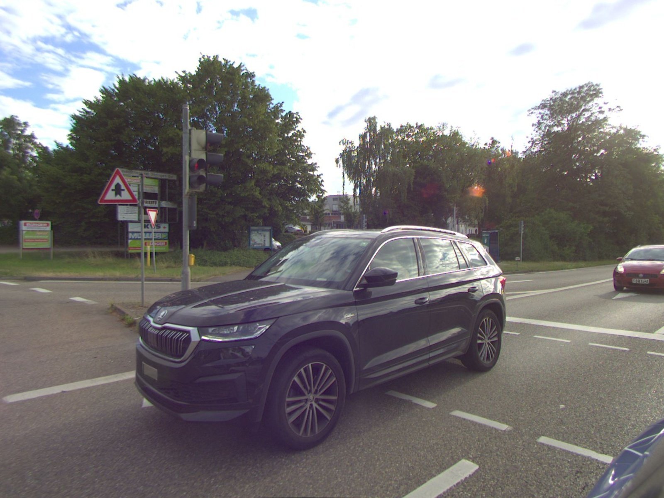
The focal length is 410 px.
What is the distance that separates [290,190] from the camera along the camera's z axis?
29006mm

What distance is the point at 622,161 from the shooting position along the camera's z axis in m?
47.4

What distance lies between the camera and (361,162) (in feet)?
146

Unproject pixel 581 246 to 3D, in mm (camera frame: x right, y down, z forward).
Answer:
(22226, -212, 38323)

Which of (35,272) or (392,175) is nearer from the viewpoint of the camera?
(35,272)

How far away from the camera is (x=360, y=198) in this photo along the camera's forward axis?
1831 inches

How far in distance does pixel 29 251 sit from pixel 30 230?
6.02 metres

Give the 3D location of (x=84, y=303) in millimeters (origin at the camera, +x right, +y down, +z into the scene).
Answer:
(-5974, 1268, 9607)

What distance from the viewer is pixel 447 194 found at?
47.1 meters

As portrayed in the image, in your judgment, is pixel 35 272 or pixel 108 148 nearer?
pixel 35 272

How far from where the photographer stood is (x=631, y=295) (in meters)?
11.9

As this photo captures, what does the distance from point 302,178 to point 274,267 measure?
82.4ft

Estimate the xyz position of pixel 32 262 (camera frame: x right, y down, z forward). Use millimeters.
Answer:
(-14443, 643, 19057)

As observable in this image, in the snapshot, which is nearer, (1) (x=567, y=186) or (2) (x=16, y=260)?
(2) (x=16, y=260)

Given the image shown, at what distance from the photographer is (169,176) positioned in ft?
84.4

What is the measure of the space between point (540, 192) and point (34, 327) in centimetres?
4549

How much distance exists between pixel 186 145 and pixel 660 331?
861 cm

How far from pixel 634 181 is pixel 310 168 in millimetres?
41148

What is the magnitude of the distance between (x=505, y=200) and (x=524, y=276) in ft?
162

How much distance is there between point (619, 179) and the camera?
39.5 meters

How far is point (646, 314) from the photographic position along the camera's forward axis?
887 cm

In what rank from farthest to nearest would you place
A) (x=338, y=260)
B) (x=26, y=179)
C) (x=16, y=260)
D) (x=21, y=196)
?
(x=21, y=196) > (x=26, y=179) > (x=16, y=260) > (x=338, y=260)

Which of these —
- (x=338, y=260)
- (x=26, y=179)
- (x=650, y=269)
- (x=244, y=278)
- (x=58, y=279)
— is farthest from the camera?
(x=26, y=179)
